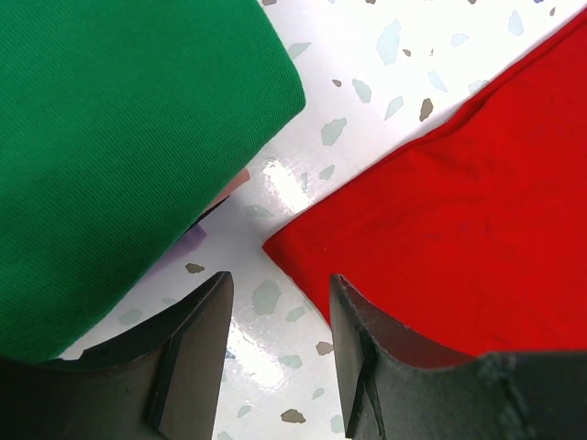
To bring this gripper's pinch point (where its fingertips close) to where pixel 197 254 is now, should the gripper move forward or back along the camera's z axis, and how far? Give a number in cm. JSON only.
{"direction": "forward", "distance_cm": 2.8}

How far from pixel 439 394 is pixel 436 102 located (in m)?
0.18

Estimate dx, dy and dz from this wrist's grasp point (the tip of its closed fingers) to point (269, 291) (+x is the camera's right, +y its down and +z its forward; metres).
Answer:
(-0.008, 0.012, 0.040)

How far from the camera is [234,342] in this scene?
0.19 metres

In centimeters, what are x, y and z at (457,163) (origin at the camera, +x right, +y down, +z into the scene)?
(8.9, -3.3, 20.0)

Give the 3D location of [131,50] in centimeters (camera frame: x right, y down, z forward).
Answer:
(-3.8, -3.9, 7.9)

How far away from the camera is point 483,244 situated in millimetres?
212

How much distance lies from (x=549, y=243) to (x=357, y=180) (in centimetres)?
13.7

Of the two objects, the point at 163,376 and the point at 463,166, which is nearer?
the point at 163,376

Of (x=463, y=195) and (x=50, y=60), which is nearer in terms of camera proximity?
(x=50, y=60)

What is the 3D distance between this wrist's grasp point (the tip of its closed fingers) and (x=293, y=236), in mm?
42

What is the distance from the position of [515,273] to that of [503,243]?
22mm

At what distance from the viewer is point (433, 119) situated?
19.5 cm

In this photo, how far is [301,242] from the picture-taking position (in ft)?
0.61

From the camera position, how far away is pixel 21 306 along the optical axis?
0.07 meters

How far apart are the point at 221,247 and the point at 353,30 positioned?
0.13 meters

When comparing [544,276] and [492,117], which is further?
[544,276]

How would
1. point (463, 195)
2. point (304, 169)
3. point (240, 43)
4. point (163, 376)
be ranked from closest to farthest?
1. point (163, 376)
2. point (240, 43)
3. point (304, 169)
4. point (463, 195)

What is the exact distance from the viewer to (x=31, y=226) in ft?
0.23

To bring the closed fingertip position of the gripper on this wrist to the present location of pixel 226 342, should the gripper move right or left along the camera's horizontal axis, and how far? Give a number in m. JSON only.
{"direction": "left", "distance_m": 0.019}

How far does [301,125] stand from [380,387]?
14.0 centimetres

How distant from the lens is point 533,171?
0.700ft

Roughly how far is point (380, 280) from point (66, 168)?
16.4cm

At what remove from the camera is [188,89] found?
0.284ft

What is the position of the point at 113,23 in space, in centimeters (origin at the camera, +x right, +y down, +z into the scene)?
(-4.1, -4.4, 7.7)

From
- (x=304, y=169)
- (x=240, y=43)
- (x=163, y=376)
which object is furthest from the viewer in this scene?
(x=304, y=169)

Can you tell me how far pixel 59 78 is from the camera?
2.86 inches
